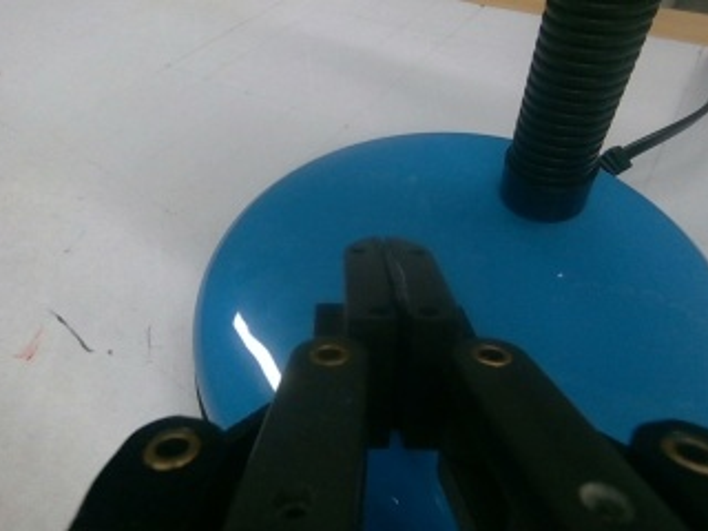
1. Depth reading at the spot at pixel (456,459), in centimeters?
7.1 centimetres
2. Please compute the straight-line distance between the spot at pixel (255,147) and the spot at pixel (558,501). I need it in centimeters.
19.2 centimetres
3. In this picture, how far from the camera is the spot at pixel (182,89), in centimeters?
24.7 centimetres
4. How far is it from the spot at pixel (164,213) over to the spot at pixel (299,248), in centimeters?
7.9 centimetres
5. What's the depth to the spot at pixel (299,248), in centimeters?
13.2 centimetres
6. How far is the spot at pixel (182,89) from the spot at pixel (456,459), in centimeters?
23.7 centimetres
